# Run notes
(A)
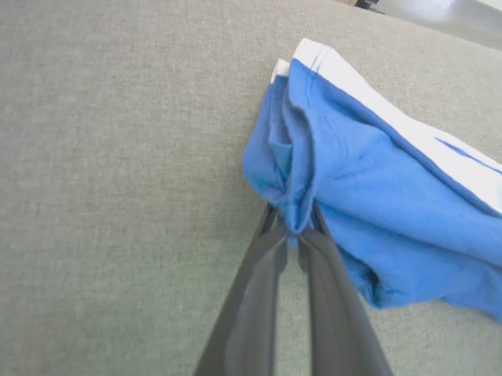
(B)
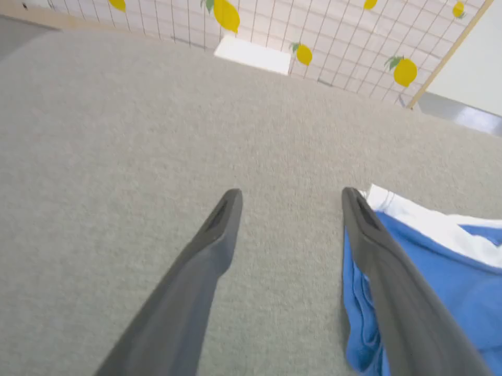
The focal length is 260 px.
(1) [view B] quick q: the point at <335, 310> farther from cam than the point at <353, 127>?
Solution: No
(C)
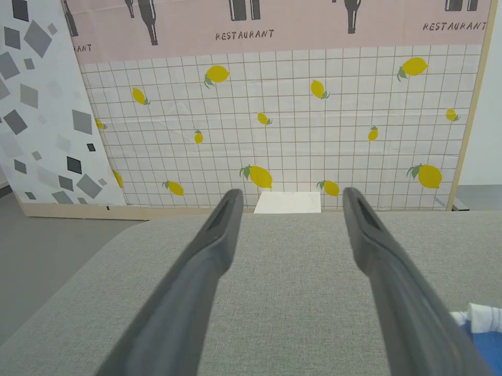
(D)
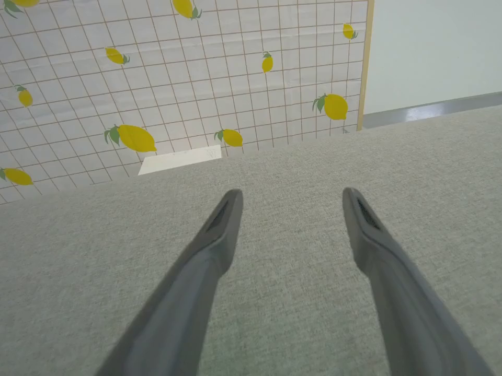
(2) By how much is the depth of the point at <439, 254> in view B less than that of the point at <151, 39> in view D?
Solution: 39.6 centimeters
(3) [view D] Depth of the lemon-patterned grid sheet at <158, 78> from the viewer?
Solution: Approx. 64.9 centimeters
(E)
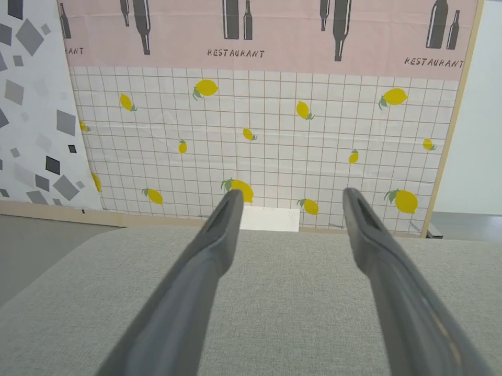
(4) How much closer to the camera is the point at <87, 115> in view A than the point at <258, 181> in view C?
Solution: 77.9 centimeters
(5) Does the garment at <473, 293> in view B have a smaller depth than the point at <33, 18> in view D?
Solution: Yes
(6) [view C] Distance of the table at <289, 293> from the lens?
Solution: Approx. 26.4 centimeters
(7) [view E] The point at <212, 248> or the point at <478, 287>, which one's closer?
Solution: The point at <212, 248>
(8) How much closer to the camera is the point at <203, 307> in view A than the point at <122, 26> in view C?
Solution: 63.7 centimeters
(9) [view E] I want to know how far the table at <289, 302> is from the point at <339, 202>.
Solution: Approx. 66.4 centimeters
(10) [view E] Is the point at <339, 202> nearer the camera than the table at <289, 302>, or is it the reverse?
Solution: The table at <289, 302>
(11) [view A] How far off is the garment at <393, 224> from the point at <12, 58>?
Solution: Approx. 23.3 centimeters
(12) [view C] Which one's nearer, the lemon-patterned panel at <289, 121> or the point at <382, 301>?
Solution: The point at <382, 301>
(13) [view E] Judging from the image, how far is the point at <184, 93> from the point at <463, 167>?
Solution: Approx. 107.1 centimeters
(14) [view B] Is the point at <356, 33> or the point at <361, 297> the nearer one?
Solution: The point at <361, 297>
